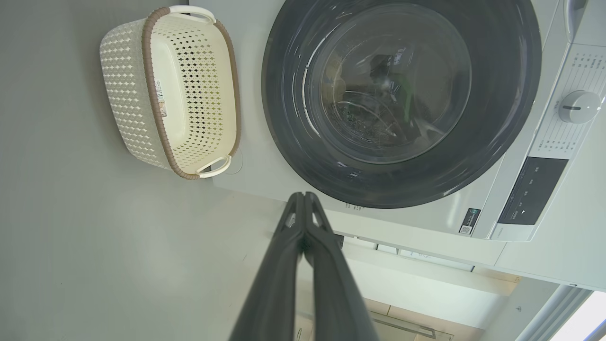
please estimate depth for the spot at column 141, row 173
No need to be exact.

519 millimeters.

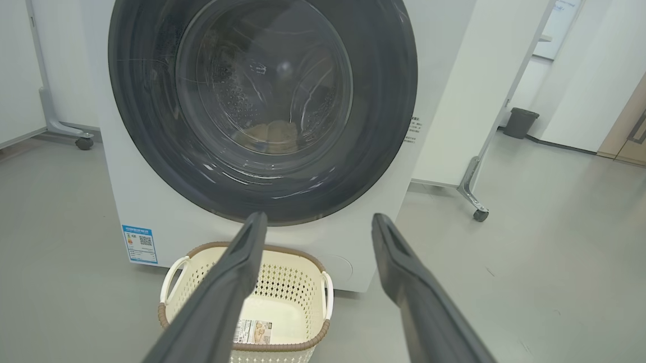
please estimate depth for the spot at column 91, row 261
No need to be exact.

658 millimeters.

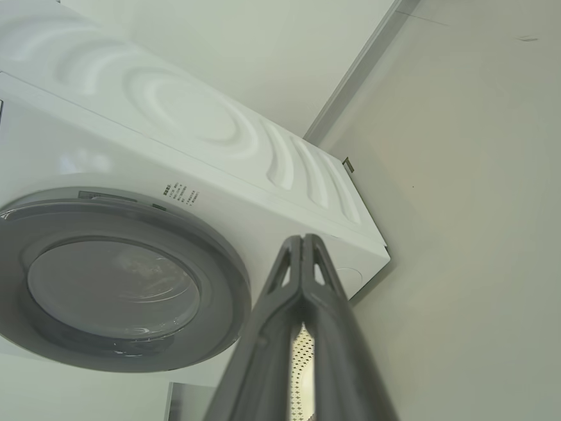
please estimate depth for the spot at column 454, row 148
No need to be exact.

618 millimeters.

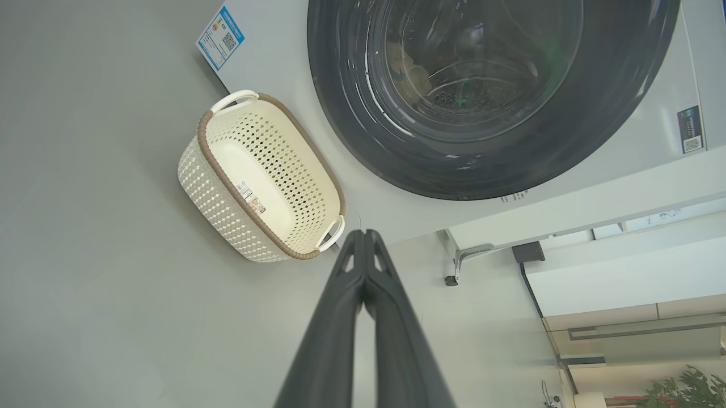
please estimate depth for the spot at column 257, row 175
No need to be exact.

615 millimeters.

